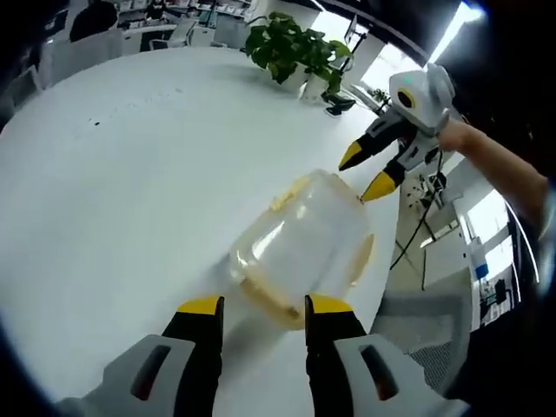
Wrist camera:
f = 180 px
Quick one: depth of the point at <349, 156>?
=> 9 in.
quick q: the point at <280, 117> farther from cam than the white table at <130, 174>? Return a boolean.
=> True
Work out how far the point at <411, 225> is from the camera's viewpoint.
=> 84 in.
Range to the point at <240, 315>?
=> 7 in.
